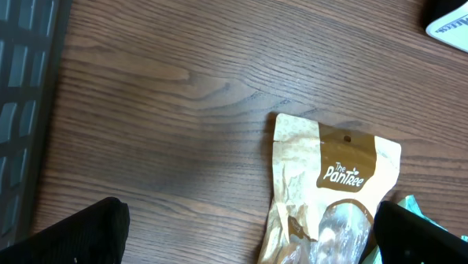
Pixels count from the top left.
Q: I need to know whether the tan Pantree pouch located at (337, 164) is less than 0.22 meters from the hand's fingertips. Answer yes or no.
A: yes
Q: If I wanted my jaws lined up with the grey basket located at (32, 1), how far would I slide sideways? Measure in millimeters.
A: Estimate: 134 millimeters left.
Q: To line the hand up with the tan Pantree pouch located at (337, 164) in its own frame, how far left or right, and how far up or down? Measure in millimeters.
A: It's 82 millimeters right and 65 millimeters down.
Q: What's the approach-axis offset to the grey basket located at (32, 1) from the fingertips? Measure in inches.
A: Something like 4.1 inches.
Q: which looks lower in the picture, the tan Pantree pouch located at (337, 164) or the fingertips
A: The fingertips are lower in the picture.
